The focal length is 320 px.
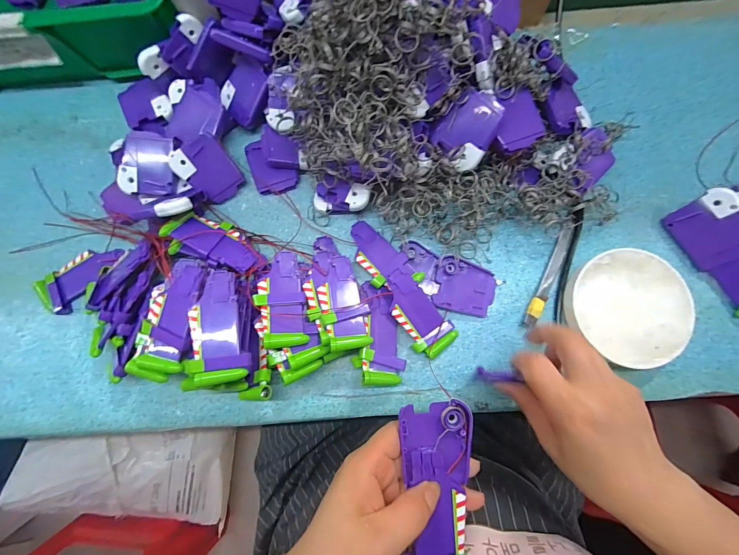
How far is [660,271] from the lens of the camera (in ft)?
0.987

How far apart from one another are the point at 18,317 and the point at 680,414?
1.450 metres

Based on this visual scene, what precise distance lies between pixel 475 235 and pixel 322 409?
9.12 inches

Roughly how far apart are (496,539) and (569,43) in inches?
20.02

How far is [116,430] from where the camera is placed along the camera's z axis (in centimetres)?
31.1

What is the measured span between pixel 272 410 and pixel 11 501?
844mm

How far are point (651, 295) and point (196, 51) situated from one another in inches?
19.95

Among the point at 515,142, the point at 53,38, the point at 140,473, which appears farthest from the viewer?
the point at 140,473

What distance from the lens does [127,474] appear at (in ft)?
2.557

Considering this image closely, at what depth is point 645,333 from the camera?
290 millimetres

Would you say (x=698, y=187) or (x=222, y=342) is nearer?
(x=222, y=342)

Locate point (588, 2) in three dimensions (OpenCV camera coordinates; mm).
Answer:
(299, -376, 442)

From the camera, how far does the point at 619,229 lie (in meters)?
0.332

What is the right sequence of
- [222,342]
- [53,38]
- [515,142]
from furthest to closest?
[53,38] > [515,142] > [222,342]

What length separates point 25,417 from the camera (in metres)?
0.316

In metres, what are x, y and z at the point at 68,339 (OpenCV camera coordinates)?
(-0.304, 0.063, 0.325)

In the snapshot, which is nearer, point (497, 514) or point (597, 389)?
point (597, 389)

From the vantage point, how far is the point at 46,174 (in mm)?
356

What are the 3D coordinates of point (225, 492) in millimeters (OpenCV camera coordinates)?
(-392, 588, 882)

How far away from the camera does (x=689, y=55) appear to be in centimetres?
37.1

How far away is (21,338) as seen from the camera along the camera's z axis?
1.073 feet

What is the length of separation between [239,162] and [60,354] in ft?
0.863

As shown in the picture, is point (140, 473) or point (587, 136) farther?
point (140, 473)
